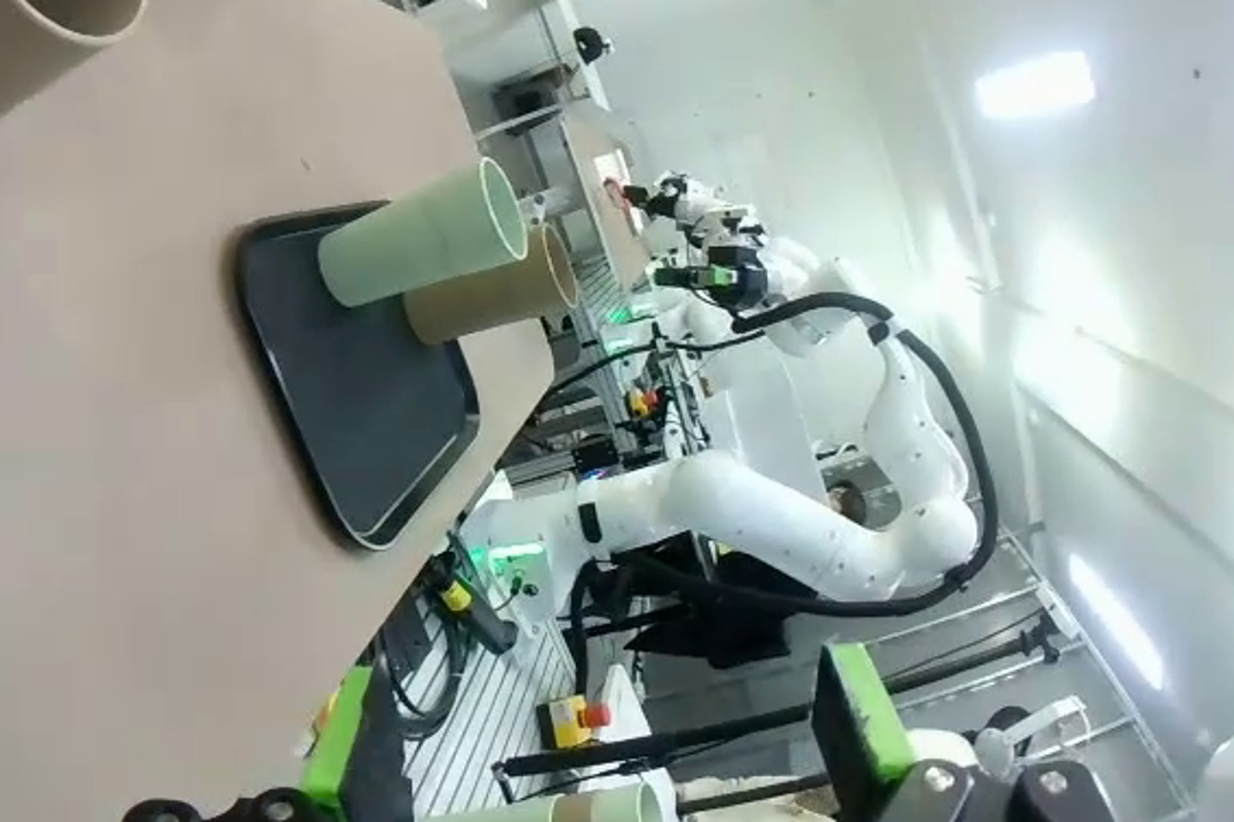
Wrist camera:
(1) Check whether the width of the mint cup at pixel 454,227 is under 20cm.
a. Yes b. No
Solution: a
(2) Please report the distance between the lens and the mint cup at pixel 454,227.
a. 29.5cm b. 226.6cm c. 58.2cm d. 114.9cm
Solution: c
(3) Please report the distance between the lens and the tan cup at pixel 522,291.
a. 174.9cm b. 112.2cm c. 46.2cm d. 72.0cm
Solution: d
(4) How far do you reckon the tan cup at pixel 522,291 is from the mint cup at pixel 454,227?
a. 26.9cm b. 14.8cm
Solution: b
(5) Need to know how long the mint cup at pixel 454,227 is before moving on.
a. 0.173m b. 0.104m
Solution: a
